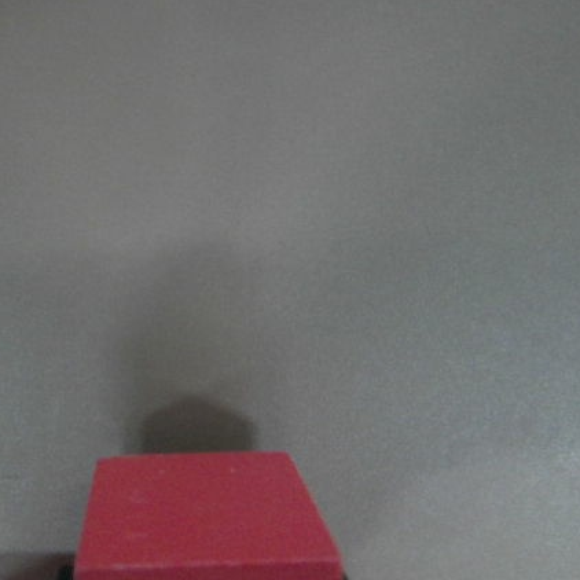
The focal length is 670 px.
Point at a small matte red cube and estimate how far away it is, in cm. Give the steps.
Pixel: (226, 514)
Edges: (87, 516), (319, 516)
Span in pixels = 319 - 87 = 232 px
Physical span ≈ 4.9 cm
Distance = focal length · physical span / span in pixels = 670 · 4.9 / 232 = 14.2 cm
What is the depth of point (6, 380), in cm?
19.5
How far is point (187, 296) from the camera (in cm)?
18.9
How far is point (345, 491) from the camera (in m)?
0.193
